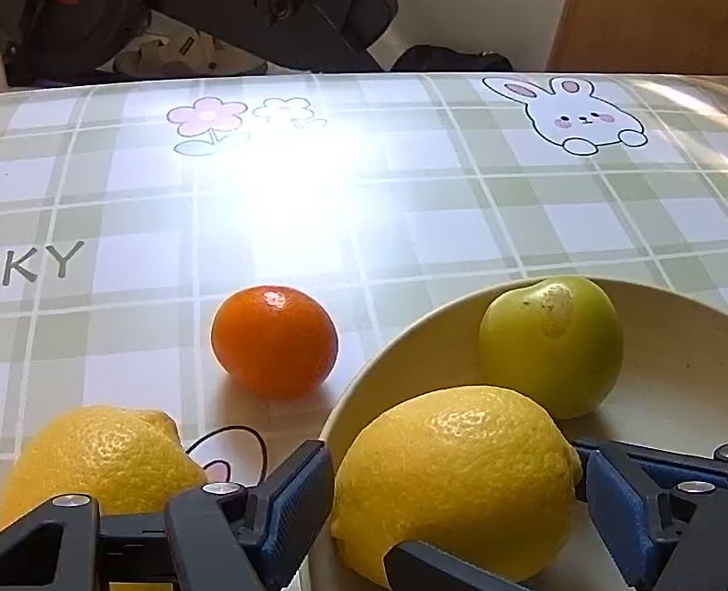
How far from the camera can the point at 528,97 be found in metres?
0.36

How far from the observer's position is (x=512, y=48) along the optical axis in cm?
117.4

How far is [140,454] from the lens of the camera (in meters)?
0.15

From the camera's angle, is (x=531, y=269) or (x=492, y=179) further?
(x=492, y=179)

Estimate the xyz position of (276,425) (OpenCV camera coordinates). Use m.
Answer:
(-0.028, 0.041, 0.215)

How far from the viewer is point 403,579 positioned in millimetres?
125

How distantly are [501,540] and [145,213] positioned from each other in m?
0.20

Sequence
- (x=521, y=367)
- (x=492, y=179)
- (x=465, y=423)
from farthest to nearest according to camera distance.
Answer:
(x=492, y=179) > (x=521, y=367) > (x=465, y=423)

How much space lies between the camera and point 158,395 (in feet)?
0.72

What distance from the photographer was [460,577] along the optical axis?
0.357 ft

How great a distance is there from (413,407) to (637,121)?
0.877ft

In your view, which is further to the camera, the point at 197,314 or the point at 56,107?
the point at 56,107

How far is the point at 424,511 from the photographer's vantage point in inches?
5.84

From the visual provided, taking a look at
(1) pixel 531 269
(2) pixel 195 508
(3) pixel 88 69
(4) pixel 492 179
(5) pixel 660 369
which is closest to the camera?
(2) pixel 195 508

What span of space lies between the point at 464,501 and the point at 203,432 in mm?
98

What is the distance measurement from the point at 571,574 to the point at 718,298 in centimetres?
14.9

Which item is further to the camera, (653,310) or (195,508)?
(653,310)

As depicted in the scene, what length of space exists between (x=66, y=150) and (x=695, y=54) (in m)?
0.47

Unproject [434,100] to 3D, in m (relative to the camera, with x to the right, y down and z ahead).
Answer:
(0.035, -0.103, 0.351)

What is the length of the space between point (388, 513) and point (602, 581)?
7.7 centimetres

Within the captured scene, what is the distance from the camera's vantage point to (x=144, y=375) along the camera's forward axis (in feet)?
0.73

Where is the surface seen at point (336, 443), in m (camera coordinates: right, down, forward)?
(-0.008, 0.040, 0.185)

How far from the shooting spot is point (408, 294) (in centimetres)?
25.7
